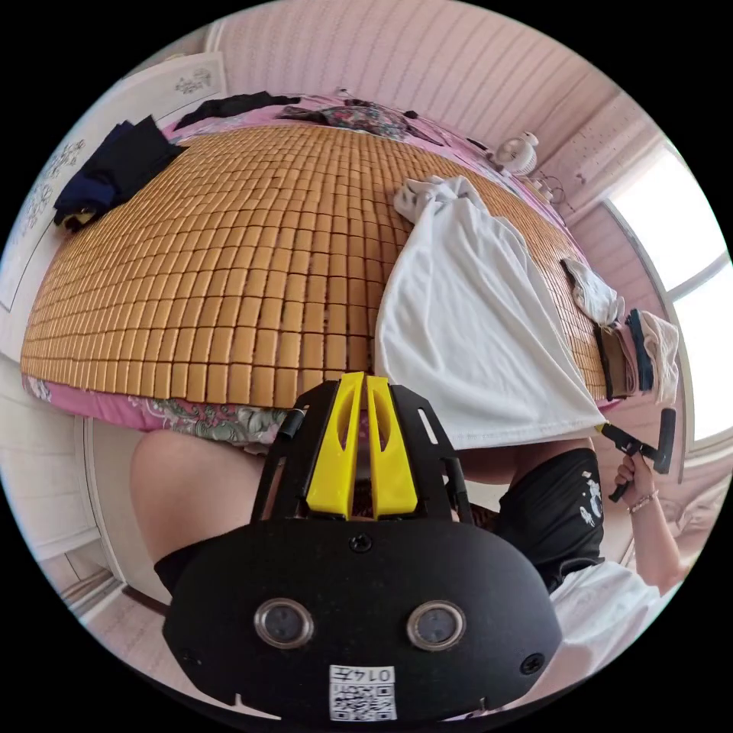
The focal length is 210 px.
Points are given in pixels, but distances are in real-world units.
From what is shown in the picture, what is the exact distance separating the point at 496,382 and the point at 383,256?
215 mm

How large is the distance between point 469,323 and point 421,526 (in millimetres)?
259

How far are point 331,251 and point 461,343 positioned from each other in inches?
7.58

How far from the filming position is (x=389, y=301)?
0.223 meters

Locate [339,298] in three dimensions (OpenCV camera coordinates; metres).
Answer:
(-0.033, -0.081, 0.221)

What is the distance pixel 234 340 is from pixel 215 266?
0.104 meters

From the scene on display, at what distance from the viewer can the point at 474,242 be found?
28.4cm

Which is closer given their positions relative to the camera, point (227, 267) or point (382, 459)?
point (382, 459)

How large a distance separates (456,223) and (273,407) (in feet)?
1.232

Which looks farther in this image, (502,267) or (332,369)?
(502,267)

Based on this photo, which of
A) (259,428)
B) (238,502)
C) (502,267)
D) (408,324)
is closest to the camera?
(238,502)

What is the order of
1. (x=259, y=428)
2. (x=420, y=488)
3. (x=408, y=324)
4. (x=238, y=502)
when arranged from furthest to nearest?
1. (x=408, y=324)
2. (x=259, y=428)
3. (x=238, y=502)
4. (x=420, y=488)

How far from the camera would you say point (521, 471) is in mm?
308

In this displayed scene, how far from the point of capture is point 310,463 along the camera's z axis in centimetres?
7.1

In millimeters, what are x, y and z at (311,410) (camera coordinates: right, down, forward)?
(-26, 16, 93)

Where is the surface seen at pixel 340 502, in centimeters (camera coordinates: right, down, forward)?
(-0.9, 4.0, 6.0)

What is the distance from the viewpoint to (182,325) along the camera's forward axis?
0.168 m

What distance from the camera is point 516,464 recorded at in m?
0.338

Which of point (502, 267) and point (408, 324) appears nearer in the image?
point (408, 324)

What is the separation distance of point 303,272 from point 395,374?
0.495 ft

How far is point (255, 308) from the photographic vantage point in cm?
19.2

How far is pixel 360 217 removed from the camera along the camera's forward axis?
0.264 metres

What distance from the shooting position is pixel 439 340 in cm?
23.4
